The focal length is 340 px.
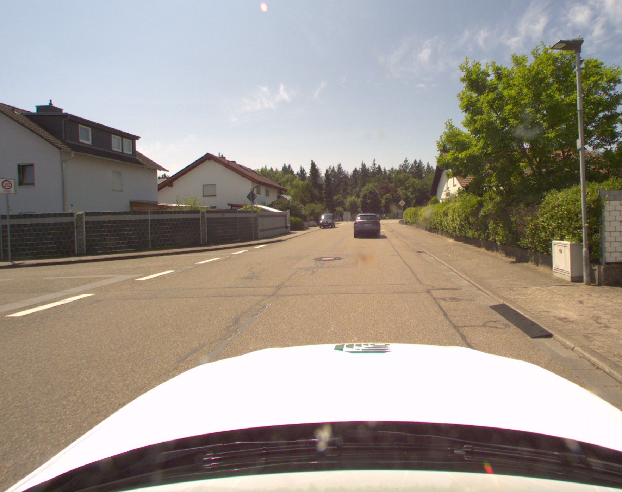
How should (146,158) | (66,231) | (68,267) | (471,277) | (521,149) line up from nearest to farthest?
(471,277) < (521,149) < (68,267) < (66,231) < (146,158)

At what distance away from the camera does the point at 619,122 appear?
989cm

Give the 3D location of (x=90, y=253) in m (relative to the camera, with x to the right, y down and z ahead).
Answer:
(-9.44, 0.20, 16.57)

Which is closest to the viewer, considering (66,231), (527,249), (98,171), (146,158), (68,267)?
(527,249)

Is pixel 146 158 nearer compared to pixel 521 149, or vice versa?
pixel 521 149

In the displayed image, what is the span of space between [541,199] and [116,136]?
92.1 ft

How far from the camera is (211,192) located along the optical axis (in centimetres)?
3836

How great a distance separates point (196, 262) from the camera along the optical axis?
11725 mm

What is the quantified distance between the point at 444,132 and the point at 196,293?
8924 mm

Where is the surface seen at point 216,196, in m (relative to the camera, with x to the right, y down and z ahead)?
(-9.78, -5.34, 38.24)

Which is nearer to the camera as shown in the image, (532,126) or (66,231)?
(532,126)

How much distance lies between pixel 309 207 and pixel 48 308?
45749 millimetres

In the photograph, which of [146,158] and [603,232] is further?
[146,158]

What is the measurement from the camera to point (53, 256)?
16.0m

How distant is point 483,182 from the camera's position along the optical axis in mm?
13111

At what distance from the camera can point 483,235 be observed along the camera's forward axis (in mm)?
12174

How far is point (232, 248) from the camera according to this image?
17866 mm

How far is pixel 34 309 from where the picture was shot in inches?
257

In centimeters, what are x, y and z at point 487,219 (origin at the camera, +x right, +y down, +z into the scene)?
(645, -95, 1163)

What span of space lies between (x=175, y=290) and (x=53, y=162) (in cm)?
1925

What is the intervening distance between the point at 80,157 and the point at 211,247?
1192 centimetres

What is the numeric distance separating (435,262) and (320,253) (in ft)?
15.6

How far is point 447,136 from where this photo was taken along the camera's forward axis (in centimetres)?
1088
